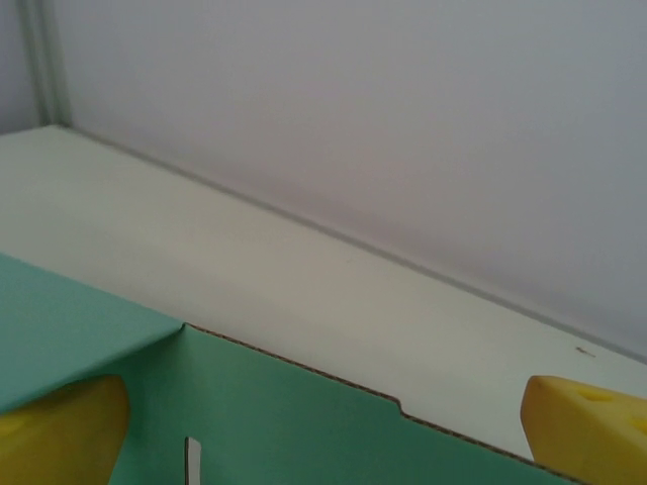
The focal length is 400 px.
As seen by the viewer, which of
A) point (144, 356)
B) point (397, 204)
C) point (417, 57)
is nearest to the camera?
point (144, 356)

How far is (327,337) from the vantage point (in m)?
0.357

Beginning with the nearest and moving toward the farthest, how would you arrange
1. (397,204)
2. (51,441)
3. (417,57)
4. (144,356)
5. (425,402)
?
(51,441) → (144,356) → (425,402) → (417,57) → (397,204)

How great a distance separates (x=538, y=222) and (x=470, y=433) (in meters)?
0.251

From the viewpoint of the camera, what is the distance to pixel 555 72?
363mm

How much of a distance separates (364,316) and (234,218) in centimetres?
21.1

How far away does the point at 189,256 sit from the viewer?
0.418 m

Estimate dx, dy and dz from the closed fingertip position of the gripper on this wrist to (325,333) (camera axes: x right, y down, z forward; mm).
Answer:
(-1, 48, 266)

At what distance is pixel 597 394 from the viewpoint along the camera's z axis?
80 millimetres

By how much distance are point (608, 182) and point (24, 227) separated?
1.950 ft

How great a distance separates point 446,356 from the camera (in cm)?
36.5

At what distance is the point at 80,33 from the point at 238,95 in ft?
0.931

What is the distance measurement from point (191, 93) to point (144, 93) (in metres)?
0.093

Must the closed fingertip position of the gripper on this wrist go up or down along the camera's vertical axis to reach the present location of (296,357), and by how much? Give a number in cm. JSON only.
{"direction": "down", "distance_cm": 6.1}

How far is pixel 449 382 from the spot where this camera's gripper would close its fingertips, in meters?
0.280

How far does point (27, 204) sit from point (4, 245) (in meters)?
0.079

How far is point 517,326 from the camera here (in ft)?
1.379

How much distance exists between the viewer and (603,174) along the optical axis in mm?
387

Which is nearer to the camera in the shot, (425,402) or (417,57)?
(425,402)

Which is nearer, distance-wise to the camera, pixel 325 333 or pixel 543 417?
pixel 543 417

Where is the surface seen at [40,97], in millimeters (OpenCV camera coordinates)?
(-451, -230, 620)

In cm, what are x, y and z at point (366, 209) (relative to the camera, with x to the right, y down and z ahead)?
(5.5, -4.3, 52.4)

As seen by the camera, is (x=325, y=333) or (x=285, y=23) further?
(x=285, y=23)

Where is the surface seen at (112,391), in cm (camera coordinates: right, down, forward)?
(-4.7, 3.3, 8.7)

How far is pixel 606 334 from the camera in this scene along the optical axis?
453 millimetres

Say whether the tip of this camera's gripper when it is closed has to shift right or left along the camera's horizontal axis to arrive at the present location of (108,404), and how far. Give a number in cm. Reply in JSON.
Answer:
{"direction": "left", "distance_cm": 4.8}

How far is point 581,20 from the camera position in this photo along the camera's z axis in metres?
0.338
